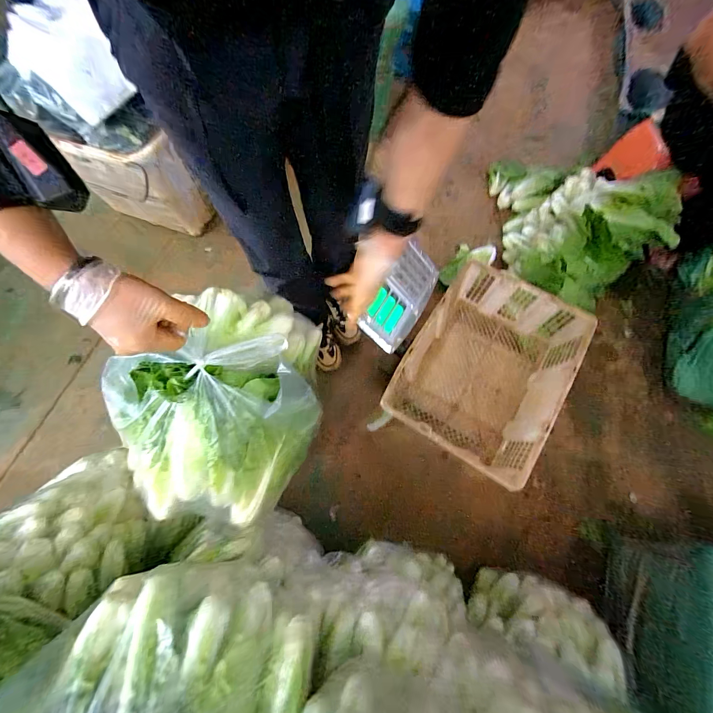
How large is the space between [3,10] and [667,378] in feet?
6.496

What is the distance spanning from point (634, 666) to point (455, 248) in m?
1.203

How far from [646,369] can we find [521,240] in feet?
1.891

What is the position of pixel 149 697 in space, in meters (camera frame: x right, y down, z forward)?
(-0.234, 0.386, 0.353)

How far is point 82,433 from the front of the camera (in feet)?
3.553

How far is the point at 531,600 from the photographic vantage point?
74.1cm

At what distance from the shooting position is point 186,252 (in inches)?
48.34

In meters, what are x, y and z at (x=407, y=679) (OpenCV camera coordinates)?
(0.070, 0.444, 0.429)

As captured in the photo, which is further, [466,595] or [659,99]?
[659,99]

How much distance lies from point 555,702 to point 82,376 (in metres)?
1.399

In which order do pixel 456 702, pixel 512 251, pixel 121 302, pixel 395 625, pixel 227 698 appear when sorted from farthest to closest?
pixel 512 251
pixel 395 625
pixel 456 702
pixel 227 698
pixel 121 302

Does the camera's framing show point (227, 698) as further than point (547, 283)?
No

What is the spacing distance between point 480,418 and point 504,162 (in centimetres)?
103.4

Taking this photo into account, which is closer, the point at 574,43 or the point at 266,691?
the point at 266,691

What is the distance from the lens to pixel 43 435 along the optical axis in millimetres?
991

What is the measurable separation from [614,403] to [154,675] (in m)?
1.320

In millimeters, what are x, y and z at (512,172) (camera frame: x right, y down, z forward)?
(604, -713, 1206)

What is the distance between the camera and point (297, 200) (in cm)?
62.0

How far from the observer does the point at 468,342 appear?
913 mm

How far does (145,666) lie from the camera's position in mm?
370

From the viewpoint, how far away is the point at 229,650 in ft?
1.311

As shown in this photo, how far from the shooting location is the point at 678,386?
2.935 ft

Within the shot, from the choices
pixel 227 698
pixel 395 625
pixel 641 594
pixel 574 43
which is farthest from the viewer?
pixel 574 43
